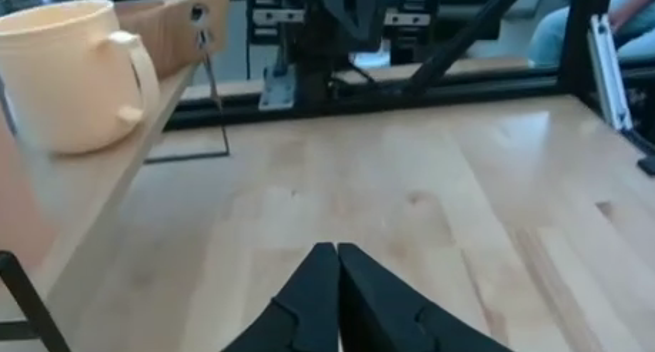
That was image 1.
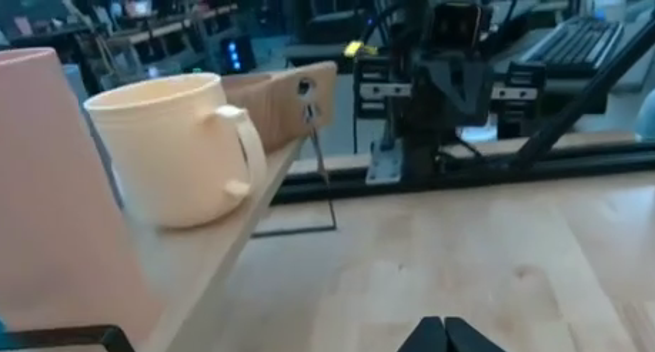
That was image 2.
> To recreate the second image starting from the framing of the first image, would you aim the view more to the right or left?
left
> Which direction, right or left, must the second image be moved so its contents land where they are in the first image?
left
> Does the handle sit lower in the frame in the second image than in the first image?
yes
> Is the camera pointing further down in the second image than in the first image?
no
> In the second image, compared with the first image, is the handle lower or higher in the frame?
lower
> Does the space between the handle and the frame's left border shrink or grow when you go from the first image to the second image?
grow
